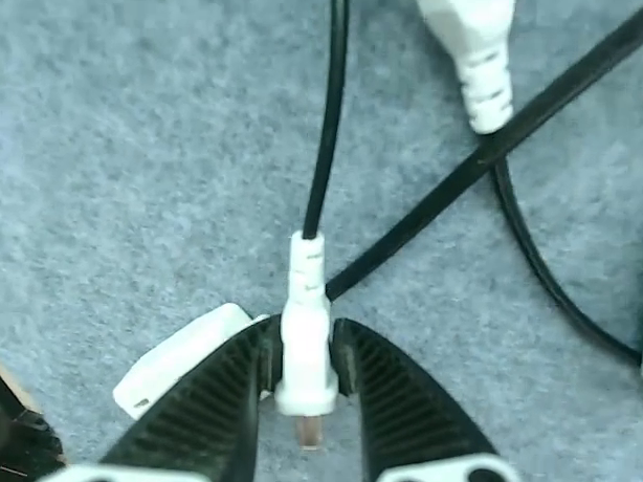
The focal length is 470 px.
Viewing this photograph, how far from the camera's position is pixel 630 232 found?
0.375 feet

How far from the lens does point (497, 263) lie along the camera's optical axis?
126 millimetres

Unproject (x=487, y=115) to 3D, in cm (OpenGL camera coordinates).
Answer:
(3.6, 2.7, -10.2)

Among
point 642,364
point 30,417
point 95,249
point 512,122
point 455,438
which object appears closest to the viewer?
point 455,438

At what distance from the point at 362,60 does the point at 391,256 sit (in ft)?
0.172

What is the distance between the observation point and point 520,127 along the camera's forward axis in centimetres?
10.5

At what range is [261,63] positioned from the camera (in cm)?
11.6

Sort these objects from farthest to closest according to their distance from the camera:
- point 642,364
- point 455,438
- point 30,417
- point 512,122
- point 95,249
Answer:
point 30,417, point 95,249, point 642,364, point 512,122, point 455,438

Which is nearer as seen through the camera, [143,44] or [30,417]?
[143,44]

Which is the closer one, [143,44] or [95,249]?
[143,44]

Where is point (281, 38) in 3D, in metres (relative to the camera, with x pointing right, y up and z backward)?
(-0.010, 0.048, -0.112)

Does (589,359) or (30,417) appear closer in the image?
(589,359)

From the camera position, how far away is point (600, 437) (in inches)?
5.72

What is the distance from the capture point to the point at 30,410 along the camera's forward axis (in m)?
0.203

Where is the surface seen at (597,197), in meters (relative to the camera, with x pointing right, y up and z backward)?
(0.066, 0.010, -0.112)

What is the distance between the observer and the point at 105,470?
76mm

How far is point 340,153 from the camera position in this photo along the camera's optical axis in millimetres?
122

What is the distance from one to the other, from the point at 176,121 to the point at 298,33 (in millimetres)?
41

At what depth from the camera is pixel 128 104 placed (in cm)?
12.8

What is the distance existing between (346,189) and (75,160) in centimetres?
7.9

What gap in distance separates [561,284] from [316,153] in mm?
74

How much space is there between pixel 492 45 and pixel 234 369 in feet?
0.281

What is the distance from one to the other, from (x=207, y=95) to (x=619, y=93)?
0.317 ft
